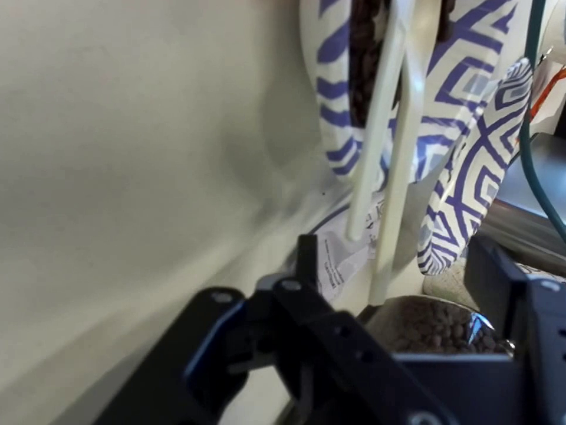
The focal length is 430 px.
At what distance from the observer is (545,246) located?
16.36 inches

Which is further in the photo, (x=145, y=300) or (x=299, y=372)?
(x=145, y=300)

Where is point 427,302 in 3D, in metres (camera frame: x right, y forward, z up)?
(0.099, 0.289, -0.061)

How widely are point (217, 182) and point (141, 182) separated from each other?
0.030 meters

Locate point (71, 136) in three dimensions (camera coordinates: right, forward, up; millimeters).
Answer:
(-51, 109, 19)

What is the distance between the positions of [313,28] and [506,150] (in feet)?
0.868

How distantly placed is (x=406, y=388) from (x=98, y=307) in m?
0.099

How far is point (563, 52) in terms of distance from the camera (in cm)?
39.4

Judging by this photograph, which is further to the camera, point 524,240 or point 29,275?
point 524,240

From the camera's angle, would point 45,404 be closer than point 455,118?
Yes

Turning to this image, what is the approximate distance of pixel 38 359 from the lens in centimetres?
12.8

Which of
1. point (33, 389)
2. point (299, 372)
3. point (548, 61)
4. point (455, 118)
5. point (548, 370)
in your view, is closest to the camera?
point (548, 370)

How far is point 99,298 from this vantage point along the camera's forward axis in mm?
135

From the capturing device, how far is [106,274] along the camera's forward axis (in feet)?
0.438

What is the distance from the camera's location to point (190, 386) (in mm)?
87

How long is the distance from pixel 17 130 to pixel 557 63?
1.556 ft

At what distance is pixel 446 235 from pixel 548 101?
300 mm

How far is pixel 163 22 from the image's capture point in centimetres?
11.4

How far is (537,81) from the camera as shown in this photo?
419 mm

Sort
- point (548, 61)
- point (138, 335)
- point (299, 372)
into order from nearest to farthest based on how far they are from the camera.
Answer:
point (299, 372) → point (138, 335) → point (548, 61)

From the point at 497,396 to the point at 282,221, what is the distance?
12.1 centimetres

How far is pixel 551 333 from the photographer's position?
0.297 feet

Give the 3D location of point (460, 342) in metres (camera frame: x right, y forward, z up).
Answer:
(0.108, 0.255, -0.078)
